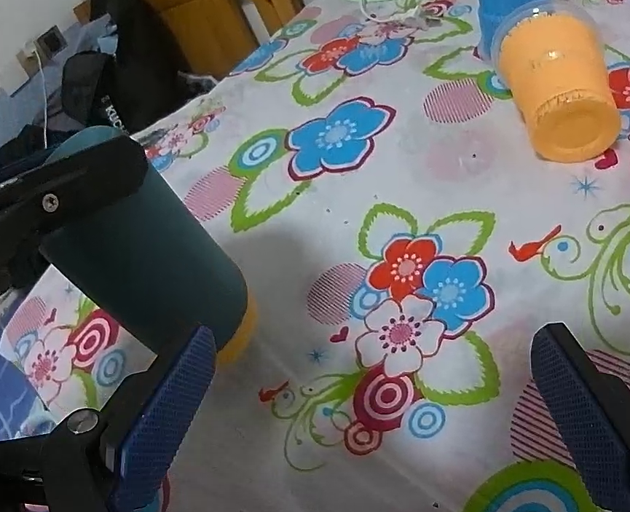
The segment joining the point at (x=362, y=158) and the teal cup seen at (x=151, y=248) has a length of 18.5 cm.
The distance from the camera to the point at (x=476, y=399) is 17.3 cm.
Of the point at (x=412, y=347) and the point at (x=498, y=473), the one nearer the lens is the point at (x=498, y=473).
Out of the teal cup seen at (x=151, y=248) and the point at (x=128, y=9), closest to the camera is the teal cup seen at (x=151, y=248).
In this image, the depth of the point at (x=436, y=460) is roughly 16.5 cm.
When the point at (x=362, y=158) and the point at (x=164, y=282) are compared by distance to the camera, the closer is the point at (x=164, y=282).
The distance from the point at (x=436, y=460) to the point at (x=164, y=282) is 12.6 cm.
